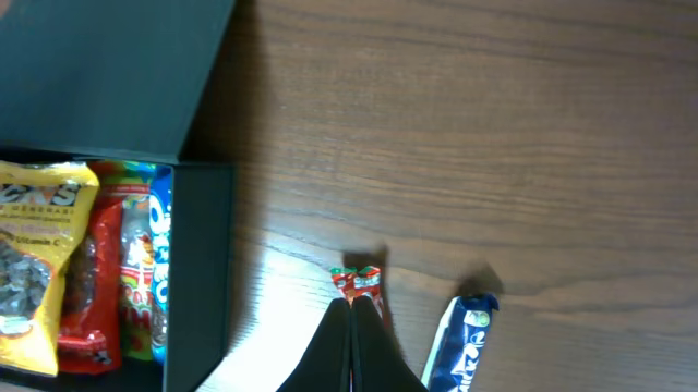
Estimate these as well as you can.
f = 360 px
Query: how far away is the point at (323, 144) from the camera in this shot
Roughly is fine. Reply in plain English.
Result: I'd say 29 centimeters.
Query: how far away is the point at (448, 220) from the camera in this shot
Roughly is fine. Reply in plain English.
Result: I'd say 28 centimeters.
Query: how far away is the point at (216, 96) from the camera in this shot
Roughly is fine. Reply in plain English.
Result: I'd say 30 centimeters.
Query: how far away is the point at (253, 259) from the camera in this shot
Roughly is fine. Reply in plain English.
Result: I'd say 31 centimeters.
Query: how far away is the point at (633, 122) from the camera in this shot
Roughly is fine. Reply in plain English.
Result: I'd say 25 centimeters.
